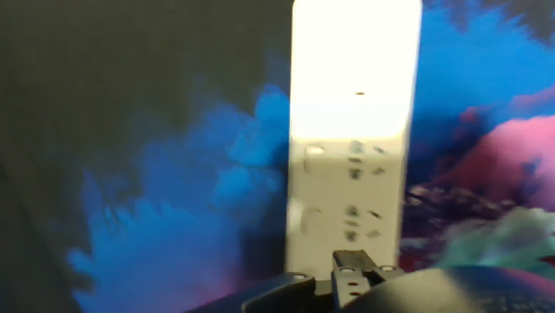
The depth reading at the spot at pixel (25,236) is 13.3 inches.
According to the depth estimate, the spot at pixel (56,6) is 11.9 inches from the camera.
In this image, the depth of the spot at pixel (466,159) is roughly 12.5 inches.
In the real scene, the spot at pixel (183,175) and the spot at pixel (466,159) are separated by 7.7 inches, point to point.
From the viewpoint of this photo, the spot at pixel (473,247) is 13.0 inches away.
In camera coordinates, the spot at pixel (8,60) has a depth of 12.3 inches.
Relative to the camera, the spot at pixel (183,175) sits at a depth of 12.8 inches.
